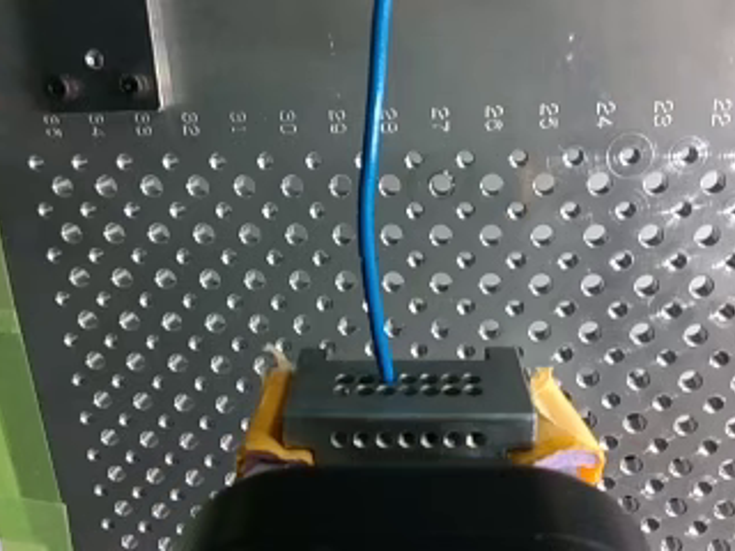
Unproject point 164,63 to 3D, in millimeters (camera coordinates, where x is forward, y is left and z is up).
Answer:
(274, 78, 82)

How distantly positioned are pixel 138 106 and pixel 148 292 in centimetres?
8.0

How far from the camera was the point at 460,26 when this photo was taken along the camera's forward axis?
251 millimetres

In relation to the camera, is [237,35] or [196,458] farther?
[196,458]

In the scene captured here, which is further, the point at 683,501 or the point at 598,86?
the point at 683,501

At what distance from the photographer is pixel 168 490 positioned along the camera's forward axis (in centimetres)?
33.9

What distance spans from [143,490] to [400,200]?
197mm

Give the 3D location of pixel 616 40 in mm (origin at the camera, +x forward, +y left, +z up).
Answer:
(243, -88, 83)

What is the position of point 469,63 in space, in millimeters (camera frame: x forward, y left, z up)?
(255, -37, 78)

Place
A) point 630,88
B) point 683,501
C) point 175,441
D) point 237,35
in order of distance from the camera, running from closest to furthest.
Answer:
1. point 630,88
2. point 237,35
3. point 683,501
4. point 175,441

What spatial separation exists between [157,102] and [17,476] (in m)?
0.208

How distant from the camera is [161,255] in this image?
0.988 feet

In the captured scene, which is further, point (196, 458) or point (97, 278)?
point (196, 458)

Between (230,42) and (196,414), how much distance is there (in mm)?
165

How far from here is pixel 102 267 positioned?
308mm

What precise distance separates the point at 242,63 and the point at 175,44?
0.027 m

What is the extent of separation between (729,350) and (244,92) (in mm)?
215

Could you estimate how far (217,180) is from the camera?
28.6cm

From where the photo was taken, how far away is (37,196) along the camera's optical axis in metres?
0.303

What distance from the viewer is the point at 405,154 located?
269 millimetres

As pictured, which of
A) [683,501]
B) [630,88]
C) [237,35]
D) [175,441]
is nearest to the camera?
[630,88]

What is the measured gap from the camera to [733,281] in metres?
0.260

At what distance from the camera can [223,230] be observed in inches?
11.52
